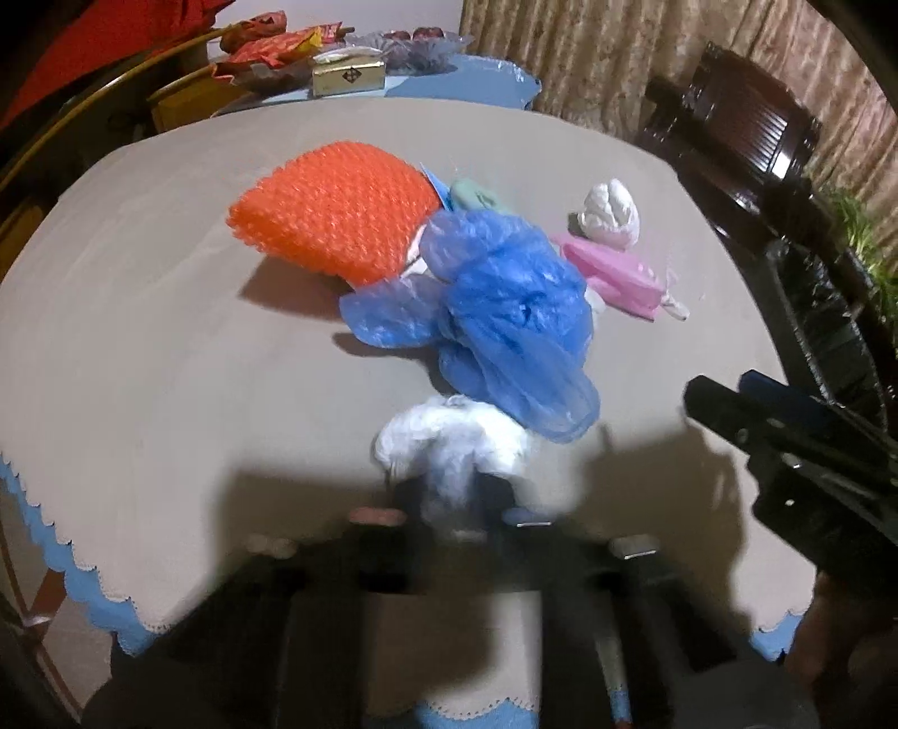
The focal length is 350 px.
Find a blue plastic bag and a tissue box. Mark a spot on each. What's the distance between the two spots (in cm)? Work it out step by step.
Blue plastic bag: pixel (506, 314), depth ~ 13.1 cm
Tissue box: pixel (366, 79), depth ~ 39.1 cm
Gap across the image ~ 46.2 cm
Depth gap = 39.1 - 13.1 = 26.0 cm
Distance = sqrt(gap across the image**2 + depth gap**2) = sqrt(46.2**2 + 26.0**2) = 53.0 cm
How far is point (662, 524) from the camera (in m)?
0.144
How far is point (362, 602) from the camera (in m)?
0.054
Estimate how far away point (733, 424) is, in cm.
9.3
